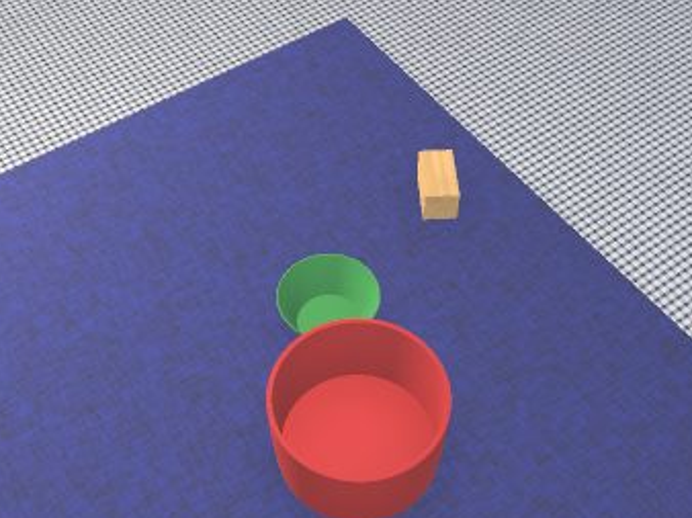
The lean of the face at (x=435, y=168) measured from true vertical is 90 deg.
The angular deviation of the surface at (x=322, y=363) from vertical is 3 deg.
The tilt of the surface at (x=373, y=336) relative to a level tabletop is 89 deg.
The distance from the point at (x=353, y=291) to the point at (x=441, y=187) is 147 millimeters.
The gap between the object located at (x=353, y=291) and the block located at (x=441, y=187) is 114 millimeters.
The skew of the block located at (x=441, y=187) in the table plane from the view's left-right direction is 87 deg.
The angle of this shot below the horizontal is 53 deg.
